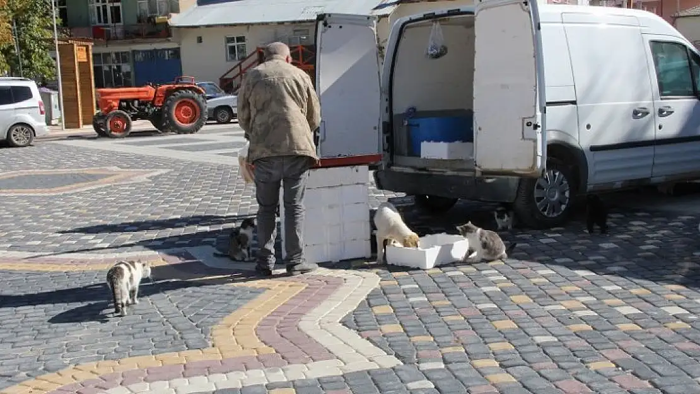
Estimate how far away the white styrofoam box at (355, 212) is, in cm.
789.5
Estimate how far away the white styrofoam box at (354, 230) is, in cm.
790.2
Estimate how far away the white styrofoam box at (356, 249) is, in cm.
792.6
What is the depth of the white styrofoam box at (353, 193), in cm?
789.5
